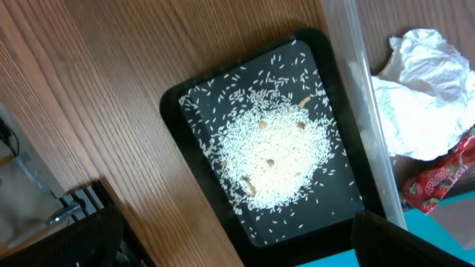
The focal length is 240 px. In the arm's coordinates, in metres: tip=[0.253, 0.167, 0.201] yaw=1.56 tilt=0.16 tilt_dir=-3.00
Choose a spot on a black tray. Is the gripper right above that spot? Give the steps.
Black tray: at (330, 213)
Going straight down, the gripper lands at: (242, 112)
Gap right in the picture ≈ 0.125 m
Gap up in the picture ≈ -0.142 m
Picture right, in the arm's axes = (cos(yaw), sin(yaw)) = (cos(1.56), sin(1.56)) = (0.011, 1.000)
Picture up, in the arm's axes = (-sin(yaw), cos(yaw)) = (-1.000, 0.011)
Move = gap right × picture right + gap up × picture up = 0.125 × (0.011, 1.000) + (-0.142) × (-1.000, 0.011) = (0.143, 0.123) m
New position = tip + move = (0.253, 0.167) + (0.143, 0.123) = (0.396, 0.290) m
Length of the move = √(0.143² + 0.123²) = 0.189 m
Lined up (within 0.02 m)? 0.189 ≥ 0.02, so no
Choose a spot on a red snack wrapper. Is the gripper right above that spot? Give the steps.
Red snack wrapper: at (426, 188)
Going straight down, the gripper lands at: (242, 112)
Gap right in the picture ≈ 0.211 m
Gap up in the picture ≈ -0.076 m
Picture right, in the arm's axes = (cos(yaw), sin(yaw)) = (cos(1.56), sin(1.56)) = (0.011, 1.000)
Picture up, in the arm's axes = (-sin(yaw), cos(yaw)) = (-1.000, 0.011)
Move = gap right × picture right + gap up × picture up = 0.211 × (0.011, 1.000) + (-0.076) × (-1.000, 0.011) = (0.078, 0.210) m
New position = tip + move = (0.253, 0.167) + (0.078, 0.210) = (0.331, 0.377) m
Length of the move = √(0.078² + 0.210²) = 0.224 m
Lined up (within 0.02 m)? 0.224 ≥ 0.02, so no
